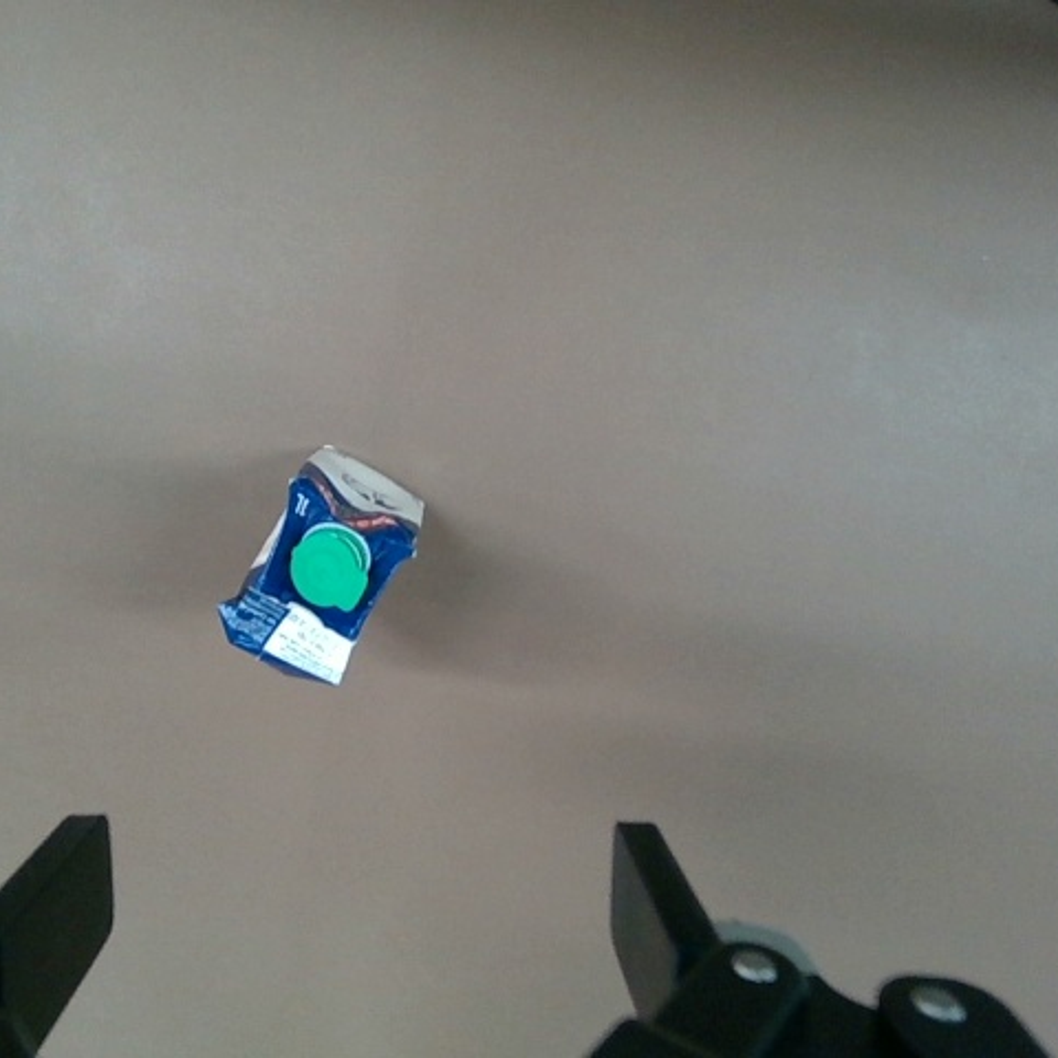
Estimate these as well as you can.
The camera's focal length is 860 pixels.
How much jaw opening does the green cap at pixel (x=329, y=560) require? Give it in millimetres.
Around 33 millimetres, I'd say.
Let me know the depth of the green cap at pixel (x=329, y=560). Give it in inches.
About 14.0 inches from the camera.
